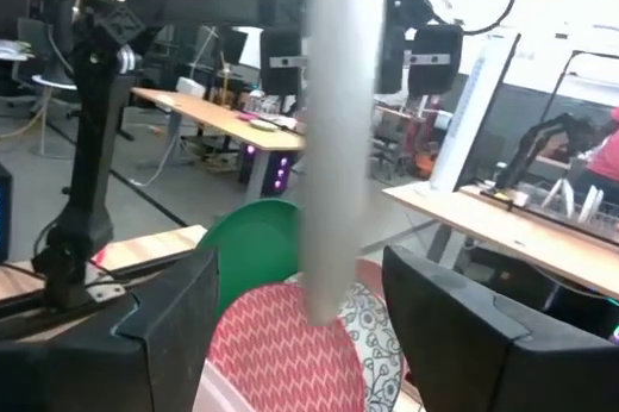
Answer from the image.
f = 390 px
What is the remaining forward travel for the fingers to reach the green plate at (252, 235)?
37.0 cm

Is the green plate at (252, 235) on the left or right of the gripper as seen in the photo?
left

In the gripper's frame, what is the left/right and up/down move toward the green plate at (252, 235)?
4.3 cm to the left; 17.6 cm down

